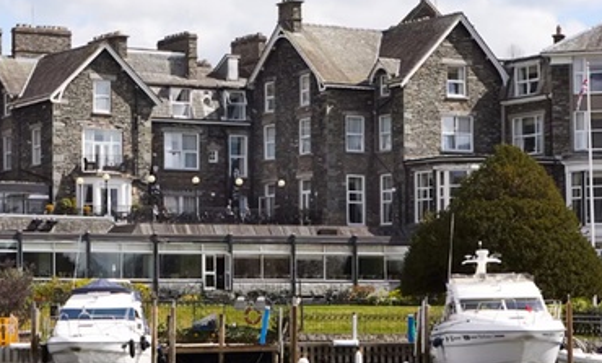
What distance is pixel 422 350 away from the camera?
69.0 m

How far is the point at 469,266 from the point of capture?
7539 cm

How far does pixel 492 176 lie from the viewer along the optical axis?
76.6m

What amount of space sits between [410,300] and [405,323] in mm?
5692

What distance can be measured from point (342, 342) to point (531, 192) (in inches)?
503

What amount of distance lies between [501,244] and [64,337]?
1989 centimetres

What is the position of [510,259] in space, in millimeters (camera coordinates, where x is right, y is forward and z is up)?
(8246, 74947, -3082)

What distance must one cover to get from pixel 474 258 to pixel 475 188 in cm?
599

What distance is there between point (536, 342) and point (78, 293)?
15.9 m

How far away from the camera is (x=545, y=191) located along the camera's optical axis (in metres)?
77.0

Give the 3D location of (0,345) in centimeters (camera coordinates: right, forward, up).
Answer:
(-1060, 6634, -581)

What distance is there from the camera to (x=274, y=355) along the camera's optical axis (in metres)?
68.4

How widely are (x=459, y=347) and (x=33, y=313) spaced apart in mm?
14778

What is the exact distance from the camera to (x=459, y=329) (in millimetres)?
65166

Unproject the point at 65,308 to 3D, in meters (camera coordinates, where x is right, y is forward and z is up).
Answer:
(-8.10, 64.79, -4.38)

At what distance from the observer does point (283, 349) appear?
67372 mm

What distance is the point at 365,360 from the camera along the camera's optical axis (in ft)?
228

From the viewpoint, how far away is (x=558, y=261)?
7515 centimetres
